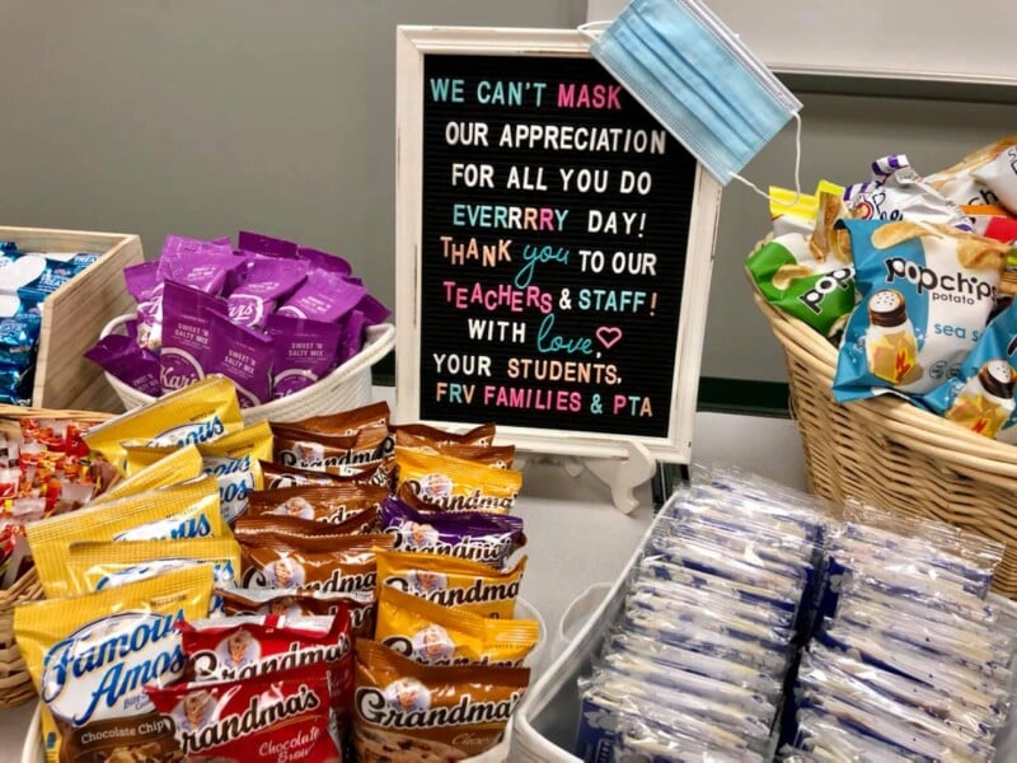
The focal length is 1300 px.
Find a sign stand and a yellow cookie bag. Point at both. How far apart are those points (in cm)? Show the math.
Sign stand: at (548, 256), depth ≈ 112.7 cm
Yellow cookie bag: at (125, 527), depth ≈ 92.8 cm
Offset in the image plane ≈ 37.6 cm
Depth offset = 112.7 - 92.8 = 19.9 cm
Distance = sqrt(offset in the image plane^2 + depth offset^2) = sqrt(37.6^2 + 19.9^2) = 42.5 cm
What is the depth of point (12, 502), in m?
0.971
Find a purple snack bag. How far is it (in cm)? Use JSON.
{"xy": [453, 532], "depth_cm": 95.1}
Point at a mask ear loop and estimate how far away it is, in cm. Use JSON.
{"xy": [796, 169], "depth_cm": 110.8}
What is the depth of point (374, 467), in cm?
102.1
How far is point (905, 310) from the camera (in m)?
0.979
